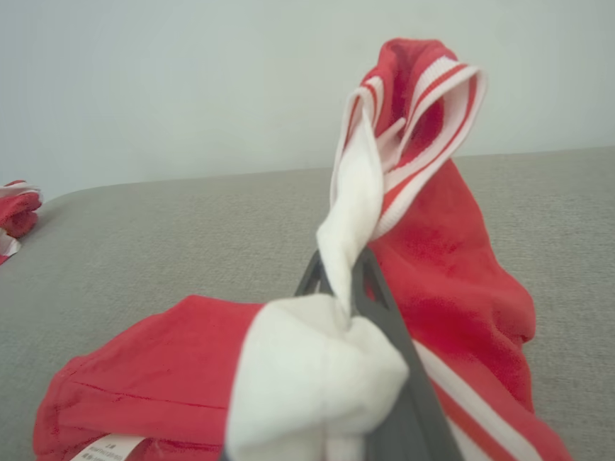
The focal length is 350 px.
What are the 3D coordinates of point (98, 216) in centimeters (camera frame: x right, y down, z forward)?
(-27.2, -1.8, 49.3)

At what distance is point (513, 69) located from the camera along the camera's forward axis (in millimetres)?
427

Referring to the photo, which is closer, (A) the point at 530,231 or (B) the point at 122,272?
(A) the point at 530,231

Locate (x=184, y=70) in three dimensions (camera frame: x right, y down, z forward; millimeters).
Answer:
(-199, -263, 611)

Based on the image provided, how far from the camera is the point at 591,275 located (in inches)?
7.78

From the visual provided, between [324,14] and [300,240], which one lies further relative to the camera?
[324,14]

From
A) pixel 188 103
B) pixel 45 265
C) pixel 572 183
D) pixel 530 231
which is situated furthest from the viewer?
pixel 188 103

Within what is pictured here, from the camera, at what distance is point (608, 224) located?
0.748ft

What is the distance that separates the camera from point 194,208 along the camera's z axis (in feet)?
1.412

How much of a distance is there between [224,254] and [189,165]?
0.455m

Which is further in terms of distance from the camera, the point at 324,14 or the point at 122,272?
the point at 324,14

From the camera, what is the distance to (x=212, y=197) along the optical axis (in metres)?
0.444

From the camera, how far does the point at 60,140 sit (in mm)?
818

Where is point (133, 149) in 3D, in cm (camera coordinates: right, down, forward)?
(-34.8, -16.4, 75.7)

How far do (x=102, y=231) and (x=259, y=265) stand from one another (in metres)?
0.251

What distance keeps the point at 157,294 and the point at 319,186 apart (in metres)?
0.197

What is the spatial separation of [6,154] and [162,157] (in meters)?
0.458

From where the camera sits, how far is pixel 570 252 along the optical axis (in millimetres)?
218

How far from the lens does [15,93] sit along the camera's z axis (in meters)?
0.779

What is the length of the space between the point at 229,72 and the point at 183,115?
13.6 centimetres

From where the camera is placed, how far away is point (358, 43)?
486 mm

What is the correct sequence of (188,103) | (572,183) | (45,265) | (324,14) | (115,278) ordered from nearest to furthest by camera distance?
(572,183) → (115,278) → (45,265) → (324,14) → (188,103)

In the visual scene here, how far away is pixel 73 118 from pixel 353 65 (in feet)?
1.959
